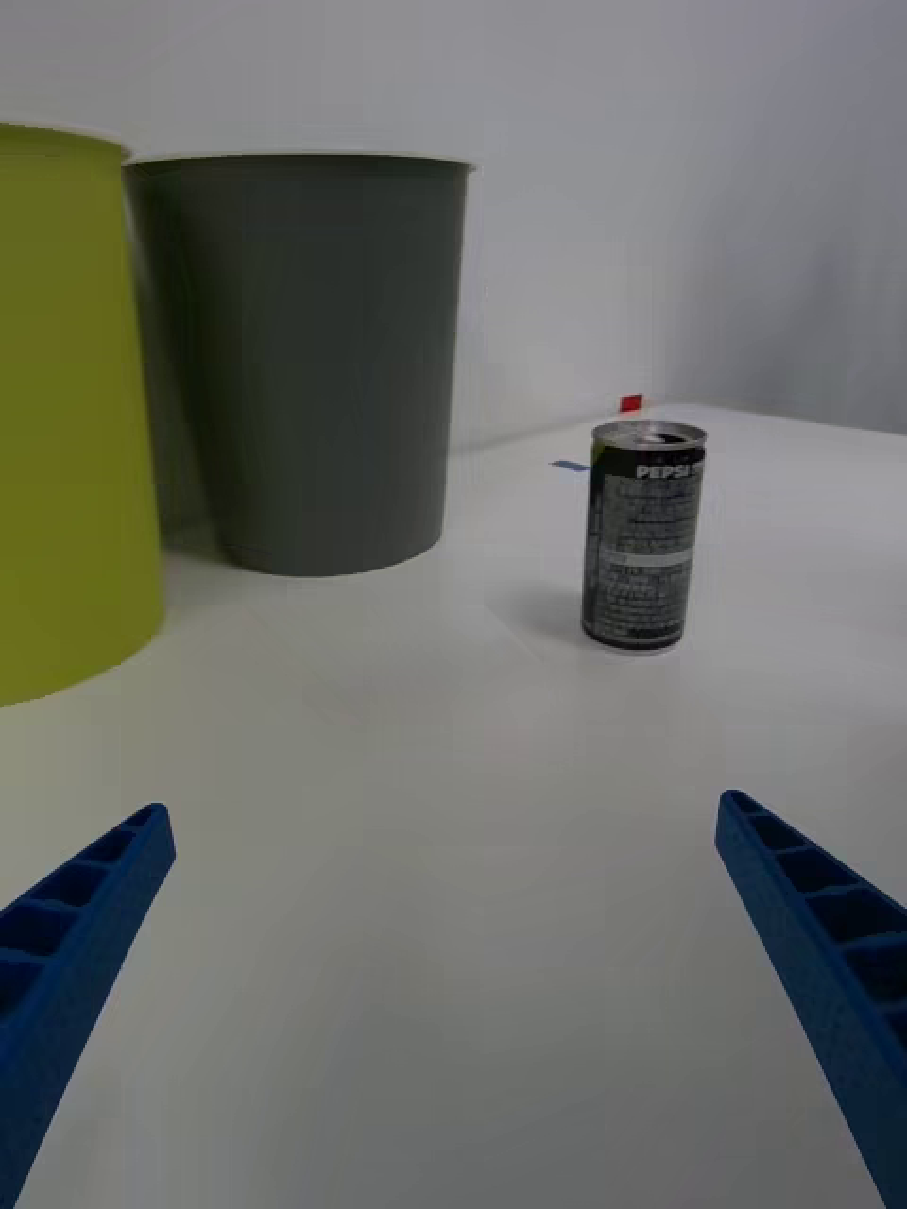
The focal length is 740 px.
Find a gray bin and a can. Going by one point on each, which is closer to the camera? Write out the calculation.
Gray bin: at (312, 359), depth ≈ 39.7 cm
Can: at (643, 535), depth ≈ 33.6 cm
Comparison: 33.6 < 39.7
Answer: can
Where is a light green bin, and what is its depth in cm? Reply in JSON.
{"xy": [57, 407], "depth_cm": 30.4}
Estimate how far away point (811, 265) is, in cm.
106.1
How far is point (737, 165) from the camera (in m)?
0.88
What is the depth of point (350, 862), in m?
0.24
